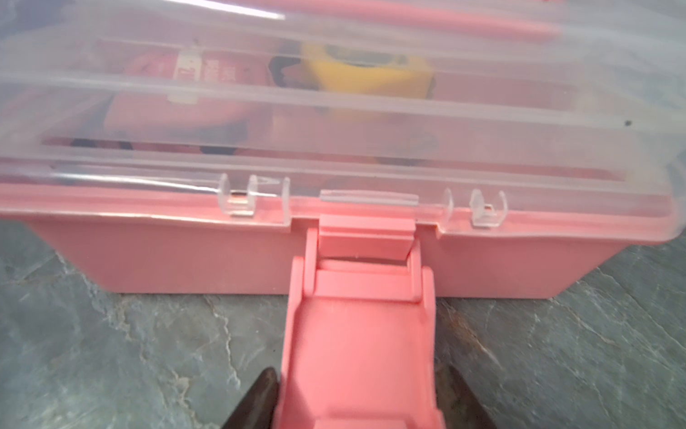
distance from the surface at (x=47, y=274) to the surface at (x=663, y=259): 14 inches
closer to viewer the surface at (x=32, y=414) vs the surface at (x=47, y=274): The surface at (x=32, y=414)
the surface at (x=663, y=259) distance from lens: 8 inches
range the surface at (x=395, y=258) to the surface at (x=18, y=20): 4 inches
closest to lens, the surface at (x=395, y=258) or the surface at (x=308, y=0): The surface at (x=308, y=0)
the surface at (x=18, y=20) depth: 3 inches
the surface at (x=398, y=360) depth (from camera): 4 inches
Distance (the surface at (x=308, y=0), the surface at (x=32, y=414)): 7 inches
